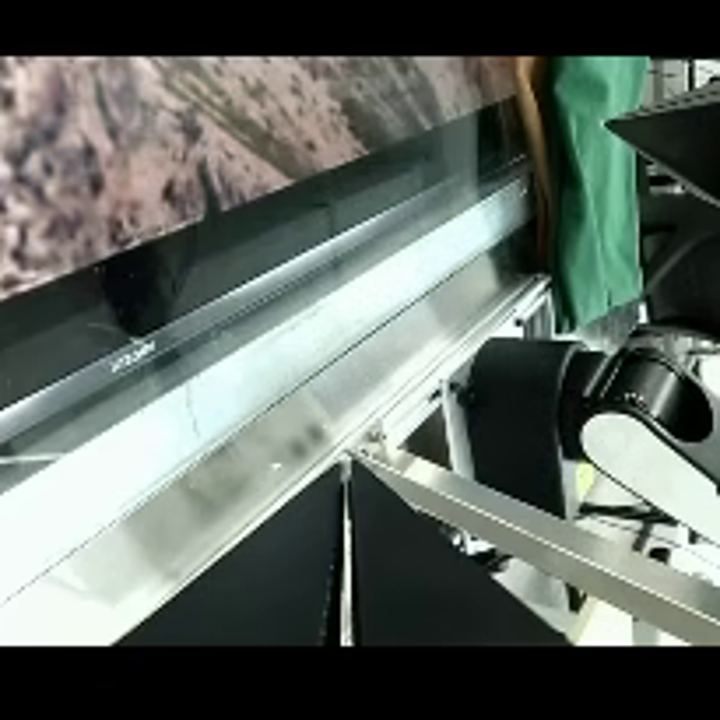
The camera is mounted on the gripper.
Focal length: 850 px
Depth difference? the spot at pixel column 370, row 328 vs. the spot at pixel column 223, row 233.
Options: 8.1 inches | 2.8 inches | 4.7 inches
4.7 inches
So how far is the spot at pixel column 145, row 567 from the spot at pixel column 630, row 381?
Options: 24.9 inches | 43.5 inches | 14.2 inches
14.2 inches
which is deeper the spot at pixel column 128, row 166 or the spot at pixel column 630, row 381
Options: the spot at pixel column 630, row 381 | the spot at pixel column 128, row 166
the spot at pixel column 630, row 381
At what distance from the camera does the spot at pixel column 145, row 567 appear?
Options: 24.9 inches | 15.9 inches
15.9 inches
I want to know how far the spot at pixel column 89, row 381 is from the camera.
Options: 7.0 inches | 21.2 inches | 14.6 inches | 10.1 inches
14.6 inches
